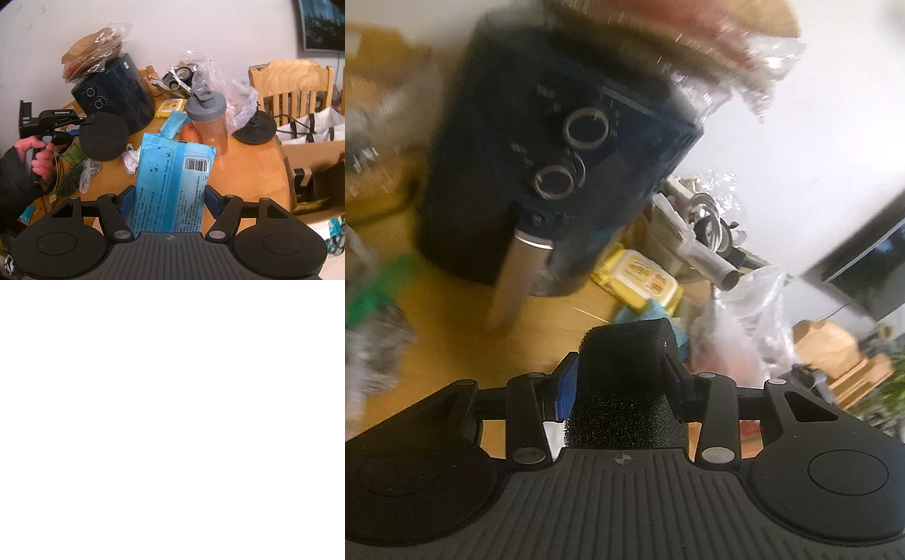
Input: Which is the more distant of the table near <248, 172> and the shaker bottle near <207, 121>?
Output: the table
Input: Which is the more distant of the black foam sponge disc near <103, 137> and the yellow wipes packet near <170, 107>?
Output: the yellow wipes packet
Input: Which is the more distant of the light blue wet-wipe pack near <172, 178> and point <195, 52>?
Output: point <195, 52>
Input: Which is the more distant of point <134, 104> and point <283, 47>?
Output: point <283, 47>
